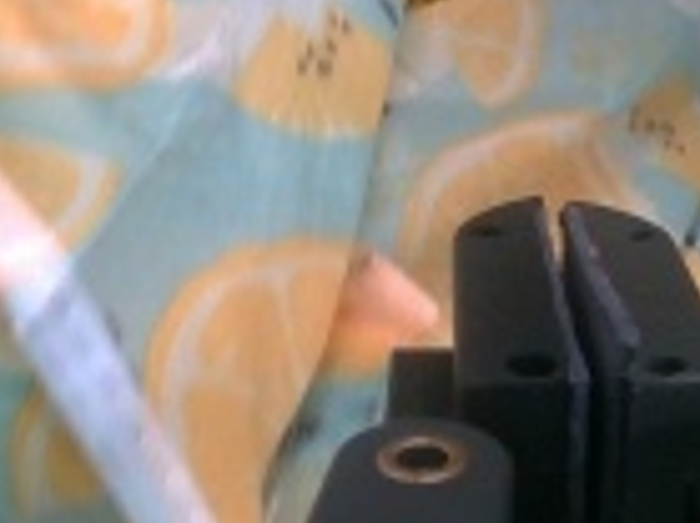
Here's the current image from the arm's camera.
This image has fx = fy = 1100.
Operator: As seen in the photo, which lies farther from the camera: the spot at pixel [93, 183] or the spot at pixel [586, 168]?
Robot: The spot at pixel [586, 168]
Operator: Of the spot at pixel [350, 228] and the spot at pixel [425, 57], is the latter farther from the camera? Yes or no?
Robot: Yes
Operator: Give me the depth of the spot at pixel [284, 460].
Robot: 135 mm
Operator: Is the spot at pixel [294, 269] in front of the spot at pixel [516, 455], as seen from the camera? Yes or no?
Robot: No
